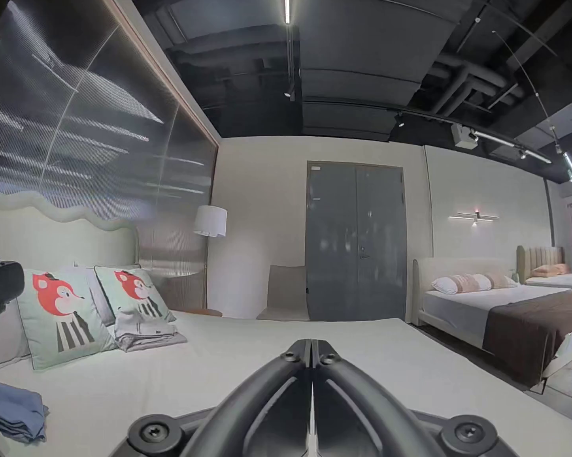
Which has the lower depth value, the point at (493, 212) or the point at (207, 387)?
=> The point at (207, 387) is nearer the lens.
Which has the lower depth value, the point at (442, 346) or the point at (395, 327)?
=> The point at (442, 346) is nearer the lens.
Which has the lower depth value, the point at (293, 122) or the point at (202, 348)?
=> The point at (202, 348) is nearer the lens.
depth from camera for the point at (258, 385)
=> Approximately 6.8 cm.
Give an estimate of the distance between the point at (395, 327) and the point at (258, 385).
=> About 133.7 cm apart.
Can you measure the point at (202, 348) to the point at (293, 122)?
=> They're about 330.1 cm apart.
